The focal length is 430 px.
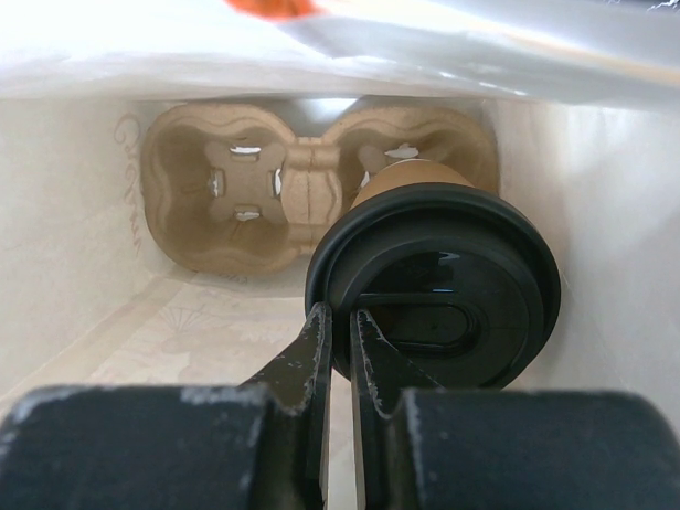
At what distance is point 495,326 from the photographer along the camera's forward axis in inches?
5.54

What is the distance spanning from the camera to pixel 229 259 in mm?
300

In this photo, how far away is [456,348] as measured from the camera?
0.148 metres

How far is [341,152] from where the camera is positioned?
259 millimetres

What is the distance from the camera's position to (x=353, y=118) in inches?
9.81

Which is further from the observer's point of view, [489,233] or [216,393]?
[489,233]

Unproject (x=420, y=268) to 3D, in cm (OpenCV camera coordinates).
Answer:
(2.5, 0.4, 13.7)

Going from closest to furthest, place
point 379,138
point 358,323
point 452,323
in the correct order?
point 358,323, point 452,323, point 379,138

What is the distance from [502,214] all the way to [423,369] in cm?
5.8

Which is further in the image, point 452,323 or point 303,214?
point 303,214

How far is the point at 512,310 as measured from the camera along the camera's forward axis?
0.453 feet

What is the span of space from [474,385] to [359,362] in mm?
70

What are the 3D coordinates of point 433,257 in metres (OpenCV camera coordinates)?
(0.029, 0.001, 0.135)

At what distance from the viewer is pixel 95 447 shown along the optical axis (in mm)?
32

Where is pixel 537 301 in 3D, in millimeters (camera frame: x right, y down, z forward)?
(63, 15, 136)

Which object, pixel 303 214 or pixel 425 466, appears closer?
pixel 425 466

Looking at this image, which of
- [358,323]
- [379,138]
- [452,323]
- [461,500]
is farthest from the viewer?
[379,138]

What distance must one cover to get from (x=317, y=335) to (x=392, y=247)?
3.7 cm

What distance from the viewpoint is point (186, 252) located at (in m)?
0.297

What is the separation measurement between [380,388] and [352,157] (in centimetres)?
20.4

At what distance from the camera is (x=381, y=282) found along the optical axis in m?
0.139

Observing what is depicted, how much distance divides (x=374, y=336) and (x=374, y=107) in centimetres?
17.3
